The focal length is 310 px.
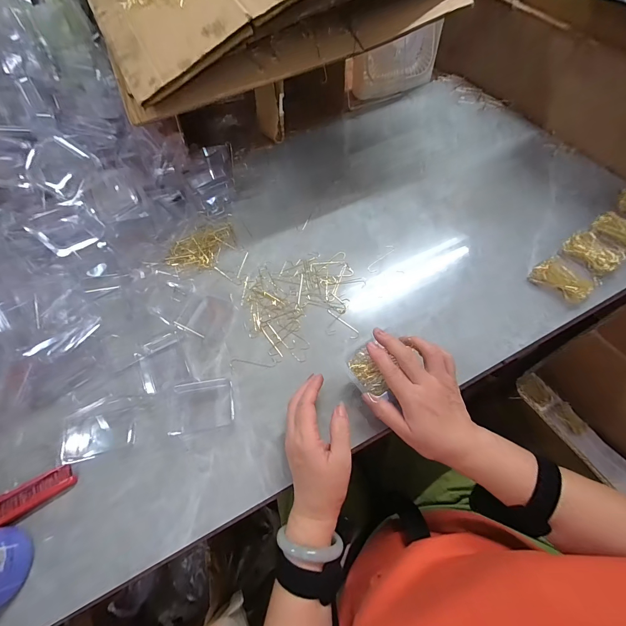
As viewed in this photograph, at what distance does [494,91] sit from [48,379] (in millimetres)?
1025

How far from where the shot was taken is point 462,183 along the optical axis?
579 millimetres

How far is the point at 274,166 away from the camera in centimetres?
63.8

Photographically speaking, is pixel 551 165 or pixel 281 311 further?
pixel 551 165

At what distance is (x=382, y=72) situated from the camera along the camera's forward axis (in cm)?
72.4

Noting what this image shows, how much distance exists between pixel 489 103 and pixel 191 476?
928 millimetres

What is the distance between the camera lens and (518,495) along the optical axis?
0.316 metres

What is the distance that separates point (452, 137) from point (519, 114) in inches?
6.87

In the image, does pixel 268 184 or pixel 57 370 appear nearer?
pixel 57 370

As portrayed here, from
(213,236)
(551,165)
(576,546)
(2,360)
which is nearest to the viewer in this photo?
(576,546)

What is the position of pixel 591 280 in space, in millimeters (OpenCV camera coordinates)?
(403, -47, 451)

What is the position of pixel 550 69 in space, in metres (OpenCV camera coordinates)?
(0.453, -0.463, 0.593)

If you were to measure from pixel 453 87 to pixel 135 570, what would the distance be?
1064 millimetres

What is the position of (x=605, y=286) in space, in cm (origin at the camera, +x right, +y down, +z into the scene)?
(42.5, -3.8, 45.3)

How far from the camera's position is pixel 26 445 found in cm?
39.3

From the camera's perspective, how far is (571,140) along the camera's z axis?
670 millimetres

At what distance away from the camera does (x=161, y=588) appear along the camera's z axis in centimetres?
61.6

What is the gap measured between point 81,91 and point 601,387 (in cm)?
123.2

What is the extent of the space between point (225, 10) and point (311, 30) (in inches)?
5.00

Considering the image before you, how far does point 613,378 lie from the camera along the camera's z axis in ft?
2.245

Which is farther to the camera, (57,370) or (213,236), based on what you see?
(213,236)

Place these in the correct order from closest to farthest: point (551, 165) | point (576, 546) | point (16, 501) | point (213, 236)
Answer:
1. point (576, 546)
2. point (16, 501)
3. point (213, 236)
4. point (551, 165)

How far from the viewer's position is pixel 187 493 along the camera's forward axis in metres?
0.359
